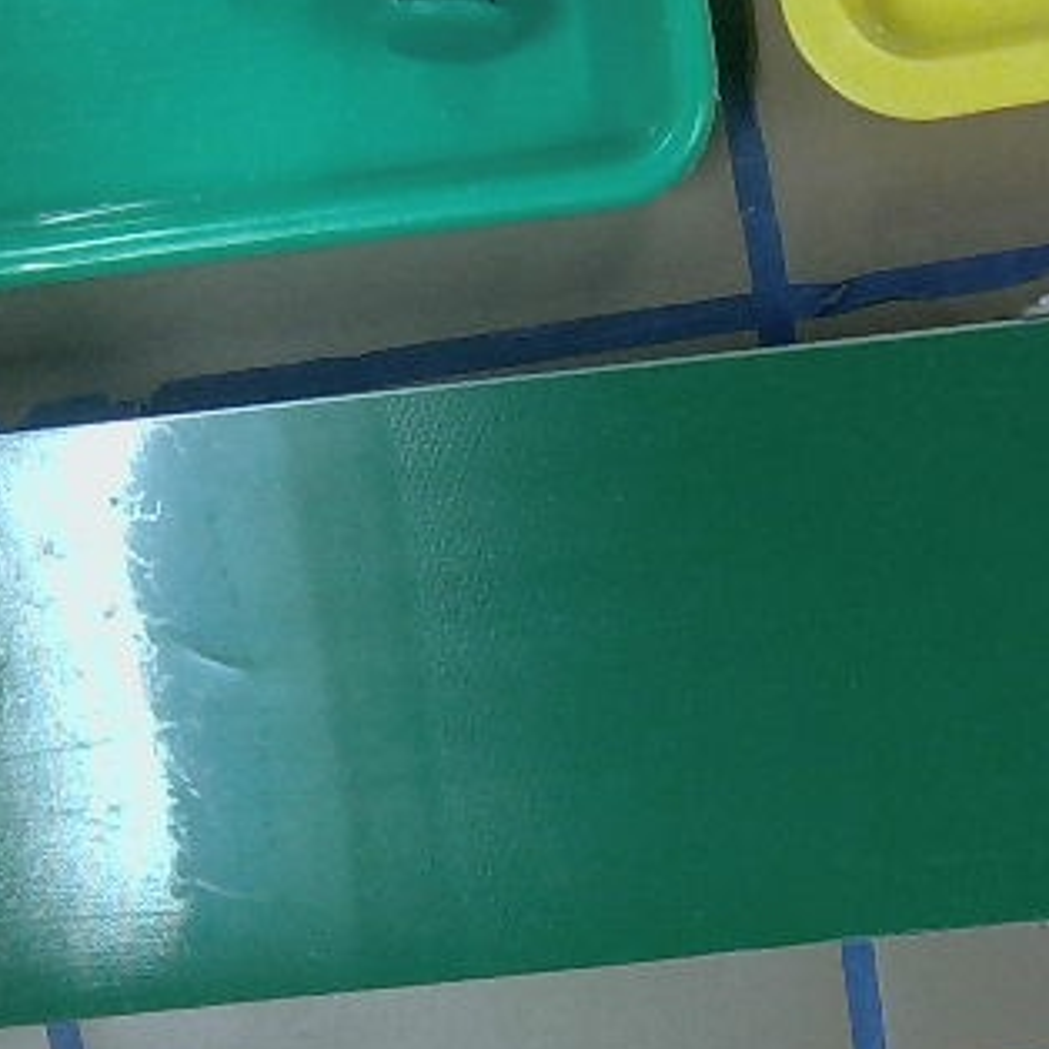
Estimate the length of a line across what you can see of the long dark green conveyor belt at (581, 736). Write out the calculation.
Actual span ≈ 14.6 cm
Endpoints: (545, 374), (604, 959)
Span in the image = sqrt((604 - 545)^2 + (959 - 374)^2) = 588 px
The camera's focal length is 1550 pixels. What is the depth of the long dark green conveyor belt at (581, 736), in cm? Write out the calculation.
Distance = focal length * actual span / span in the image = 1550 * 14.6 / 588 = 38.5 cm
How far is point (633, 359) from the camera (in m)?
0.436
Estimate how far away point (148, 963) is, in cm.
39.9
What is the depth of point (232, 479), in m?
0.376
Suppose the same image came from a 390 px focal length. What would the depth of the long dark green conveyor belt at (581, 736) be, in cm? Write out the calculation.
Distance = focal length * actual span / span in the image = 390 * 14.6 / 588 = 9.7 cm
